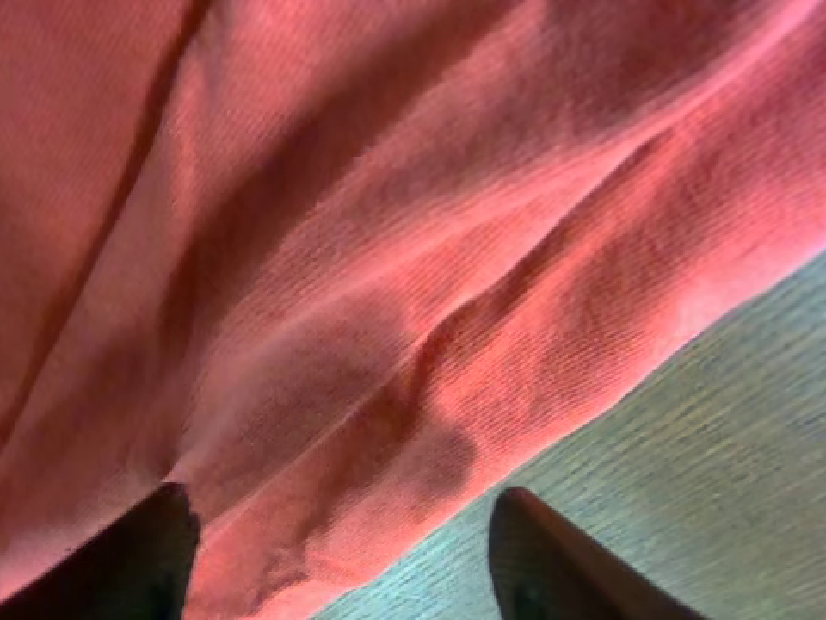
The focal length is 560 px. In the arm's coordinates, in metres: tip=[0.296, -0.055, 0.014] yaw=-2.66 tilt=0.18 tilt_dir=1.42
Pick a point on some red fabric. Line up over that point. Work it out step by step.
Red fabric: at (267, 250)
Spot straight below the gripper: (349, 444)
Offset right in the picture ≈ -0.009 m
Offset up in the picture ≈ 0.048 m
Picture right, in the arm's axes = (cos(yaw), sin(yaw)) = (cos(-2.66), sin(-2.66)) = (-0.886, -0.463)
Picture up, in the arm's axes = (-sin(yaw), cos(yaw)) = (0.463, -0.886)
Move = offset right × picture right + offset up × picture up = -0.009 × (-0.886, -0.463) + 0.048 × (0.463, -0.886) = (0.030, -0.038) m
Target = tip + move = (0.296, -0.055) + (0.030, -0.038) = (0.326, -0.093) m
Distance to move = √(0.030² + (-0.038)²) = 0.048 m
Already lined up (within 0.02 m)? 0.048 ≥ 0.02, so no
